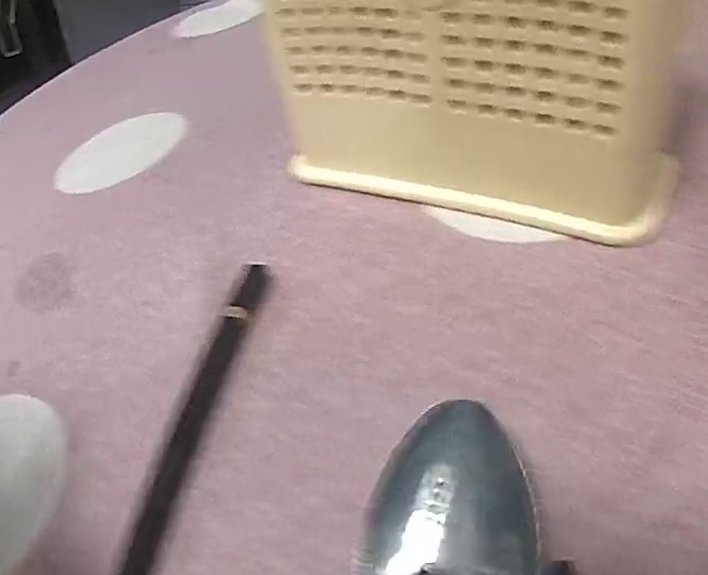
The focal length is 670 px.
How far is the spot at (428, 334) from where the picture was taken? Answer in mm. 178 millimetres
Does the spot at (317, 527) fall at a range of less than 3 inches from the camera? No
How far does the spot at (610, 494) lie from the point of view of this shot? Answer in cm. 13.1 centimetres
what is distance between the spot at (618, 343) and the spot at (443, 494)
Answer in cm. 7.7 centimetres
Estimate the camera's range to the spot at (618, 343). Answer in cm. 16.4 centimetres
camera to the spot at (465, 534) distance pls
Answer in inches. 4.2 inches
